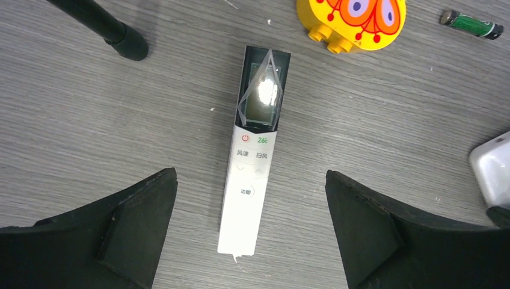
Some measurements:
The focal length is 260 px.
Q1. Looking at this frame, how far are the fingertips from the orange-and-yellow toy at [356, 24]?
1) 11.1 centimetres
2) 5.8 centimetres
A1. 1) 11.1 centimetres

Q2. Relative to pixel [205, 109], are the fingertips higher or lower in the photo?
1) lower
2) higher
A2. 1) lower

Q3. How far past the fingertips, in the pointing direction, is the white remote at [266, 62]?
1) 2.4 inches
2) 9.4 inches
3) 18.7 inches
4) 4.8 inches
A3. 1) 2.4 inches

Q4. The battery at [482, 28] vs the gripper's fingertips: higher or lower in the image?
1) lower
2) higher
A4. 2) higher

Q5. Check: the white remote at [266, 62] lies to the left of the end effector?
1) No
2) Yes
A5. 1) No

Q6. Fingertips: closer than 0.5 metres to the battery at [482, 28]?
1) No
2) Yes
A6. 2) Yes

